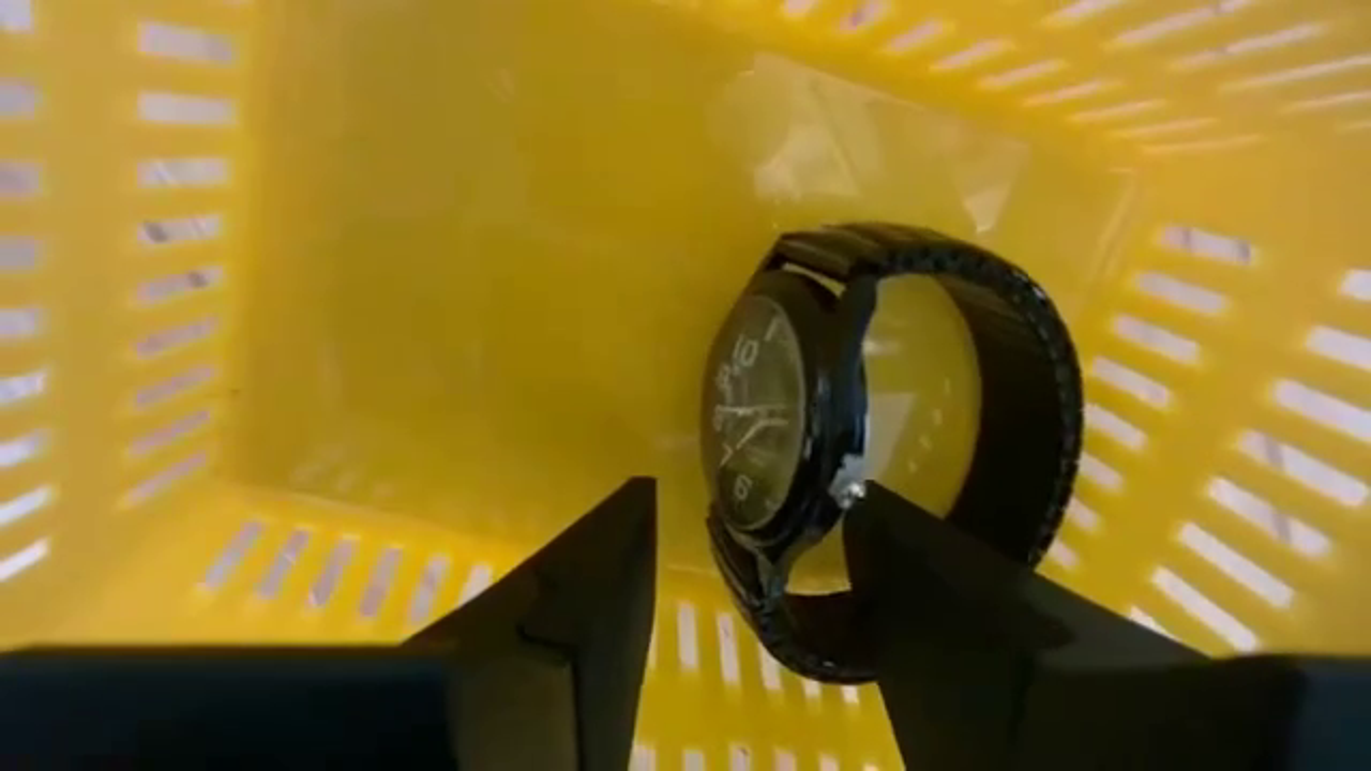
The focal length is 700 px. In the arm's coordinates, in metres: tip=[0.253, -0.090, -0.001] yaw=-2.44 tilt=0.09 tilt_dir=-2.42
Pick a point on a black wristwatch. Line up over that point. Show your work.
Black wristwatch: at (797, 437)
Spot straight below the gripper: (754, 508)
Gap right in the image ~ 0.000 m
Gap up in the image ~ 0.021 m
Image right, in the arm's axes = (cos(yaw), sin(yaw)) = (cos(-2.44), sin(-2.44)) = (-0.764, -0.645)
Image up, in the arm's axes = (-sin(yaw), cos(yaw)) = (0.645, -0.764)
Move = gap right * image right + gap up * image up = 0.000 * (-0.764, -0.645) + 0.021 * (0.645, -0.764) = (0.014, -0.016) m
New position = tip + move = (0.253, -0.090) + (0.014, -0.016) = (0.267, -0.106) m
Distance to move = sqrt(0.014**2 + (-0.016)**2) = 0.021 m
Already lined up (within 0.02 m)? 0.021 >= 0.02, so no
